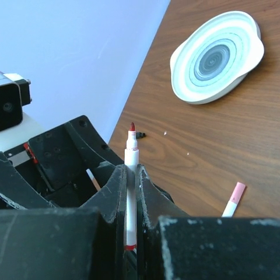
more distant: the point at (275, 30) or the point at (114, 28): The point at (114, 28)
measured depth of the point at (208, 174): 38.8 cm
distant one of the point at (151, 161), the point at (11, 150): The point at (151, 161)
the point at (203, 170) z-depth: 39.8 cm
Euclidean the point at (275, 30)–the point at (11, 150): 42.6 cm
